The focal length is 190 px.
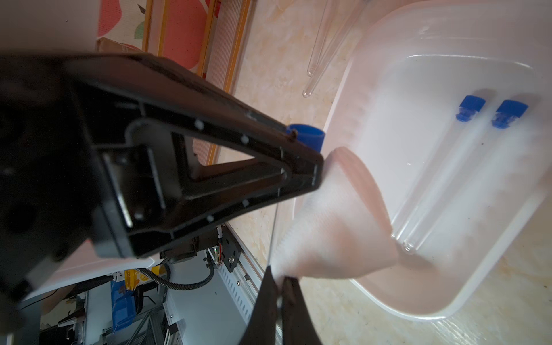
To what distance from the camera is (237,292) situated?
0.45 meters

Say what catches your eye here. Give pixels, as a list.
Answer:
- cloth (334,215)

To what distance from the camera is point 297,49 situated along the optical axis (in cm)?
33.7

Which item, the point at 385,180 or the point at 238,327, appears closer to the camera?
the point at 385,180

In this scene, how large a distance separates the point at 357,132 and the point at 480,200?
0.441ft

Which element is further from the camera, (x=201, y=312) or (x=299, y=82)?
(x=201, y=312)

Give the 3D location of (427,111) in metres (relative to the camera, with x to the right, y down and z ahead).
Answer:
(0.161, -0.055, 0.208)

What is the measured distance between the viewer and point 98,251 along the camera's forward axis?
7.4cm

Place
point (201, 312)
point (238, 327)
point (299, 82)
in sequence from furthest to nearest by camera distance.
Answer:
point (201, 312), point (238, 327), point (299, 82)

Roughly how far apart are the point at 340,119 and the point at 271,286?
0.19 meters

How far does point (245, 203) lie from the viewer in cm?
8.1

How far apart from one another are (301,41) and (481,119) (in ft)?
0.87

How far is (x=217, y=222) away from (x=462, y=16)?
0.24 meters

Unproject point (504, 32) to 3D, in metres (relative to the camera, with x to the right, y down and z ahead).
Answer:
(0.192, -0.106, 0.163)

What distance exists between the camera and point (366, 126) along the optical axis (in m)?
0.25

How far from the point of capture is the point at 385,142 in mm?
236

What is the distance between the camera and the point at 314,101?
312 mm

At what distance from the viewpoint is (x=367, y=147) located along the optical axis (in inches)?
9.83
